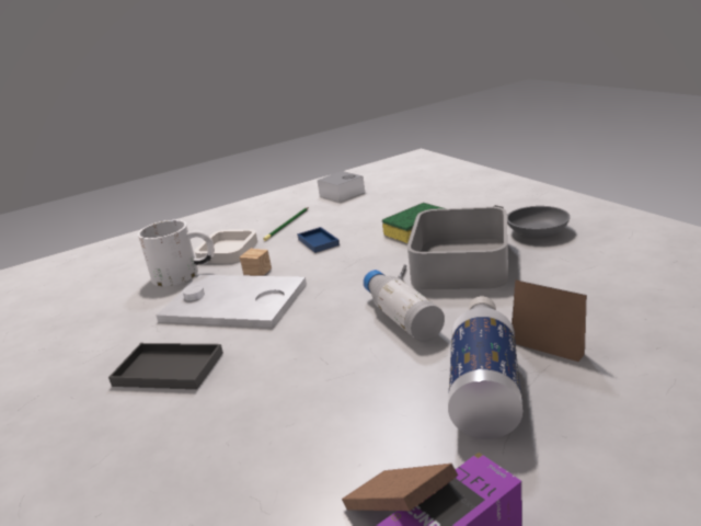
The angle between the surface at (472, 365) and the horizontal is 17°.
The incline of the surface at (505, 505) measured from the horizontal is 90°.
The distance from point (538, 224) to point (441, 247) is 156 mm.
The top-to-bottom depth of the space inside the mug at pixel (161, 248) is 70 mm.
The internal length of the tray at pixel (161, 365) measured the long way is 102 mm.
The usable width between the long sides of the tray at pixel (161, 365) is 65 mm.
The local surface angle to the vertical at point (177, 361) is 90°.
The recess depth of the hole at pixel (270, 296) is 5 mm.
